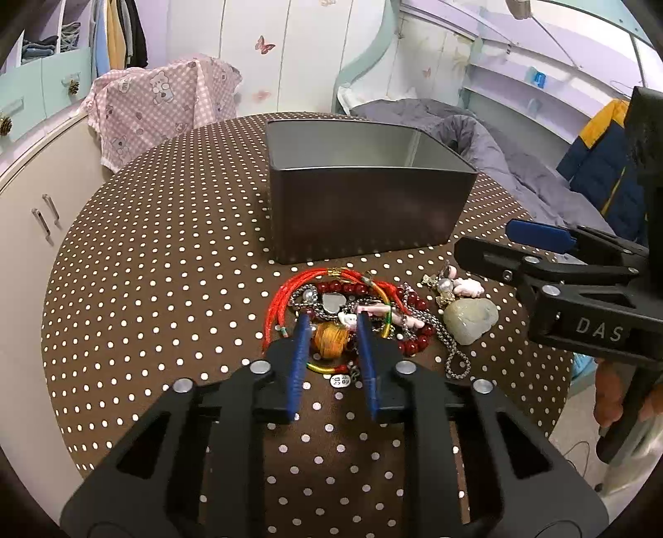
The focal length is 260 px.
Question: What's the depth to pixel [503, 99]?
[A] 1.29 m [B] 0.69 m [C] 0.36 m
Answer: A

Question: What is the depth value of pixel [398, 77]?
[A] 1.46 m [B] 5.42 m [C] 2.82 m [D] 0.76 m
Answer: A

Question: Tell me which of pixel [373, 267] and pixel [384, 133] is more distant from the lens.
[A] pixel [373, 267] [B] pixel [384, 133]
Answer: B

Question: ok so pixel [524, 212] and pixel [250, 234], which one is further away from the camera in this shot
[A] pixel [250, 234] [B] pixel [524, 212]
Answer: B

